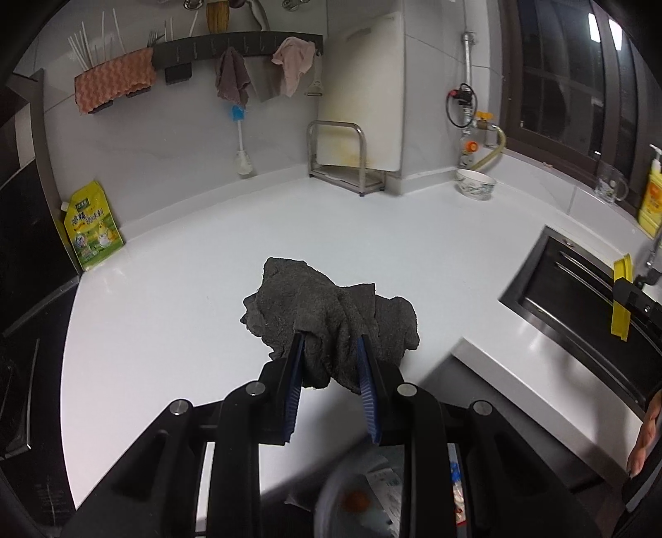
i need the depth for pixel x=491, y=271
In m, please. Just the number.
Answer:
0.340
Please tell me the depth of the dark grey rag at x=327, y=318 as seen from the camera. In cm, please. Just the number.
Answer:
13.2
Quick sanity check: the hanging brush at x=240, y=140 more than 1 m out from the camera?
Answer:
No.
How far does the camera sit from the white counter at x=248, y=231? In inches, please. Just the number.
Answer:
17.5
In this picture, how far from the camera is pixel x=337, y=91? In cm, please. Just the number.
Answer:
50.0
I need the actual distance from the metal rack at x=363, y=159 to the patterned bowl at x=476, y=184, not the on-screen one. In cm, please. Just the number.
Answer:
30.0
